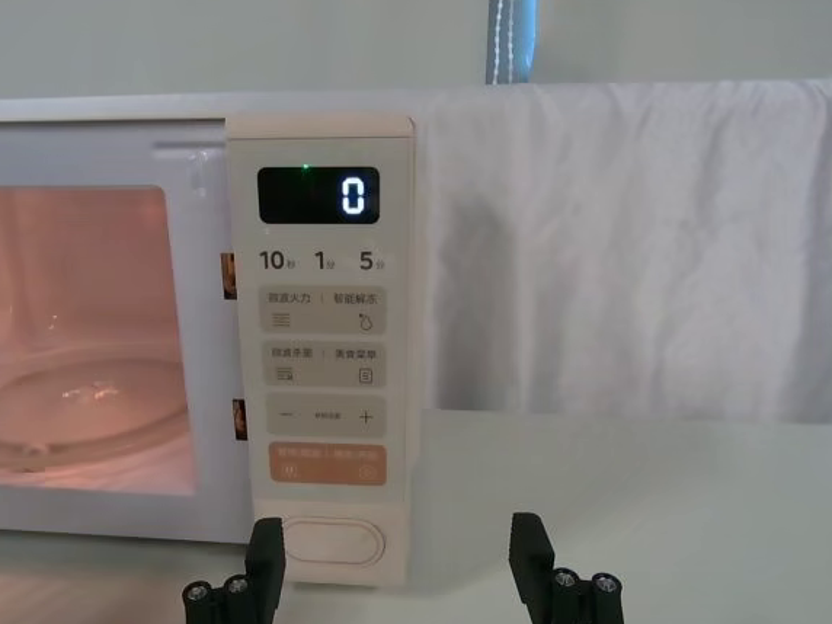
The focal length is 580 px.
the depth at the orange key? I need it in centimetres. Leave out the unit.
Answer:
28.7
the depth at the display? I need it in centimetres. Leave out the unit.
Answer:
24.7
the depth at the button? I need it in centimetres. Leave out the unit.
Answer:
30.4
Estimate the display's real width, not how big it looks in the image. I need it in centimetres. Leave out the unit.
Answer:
2.4
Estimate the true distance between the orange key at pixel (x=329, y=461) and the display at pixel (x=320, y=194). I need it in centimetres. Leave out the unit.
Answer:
13.0
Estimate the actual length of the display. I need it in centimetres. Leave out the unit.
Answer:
5.3
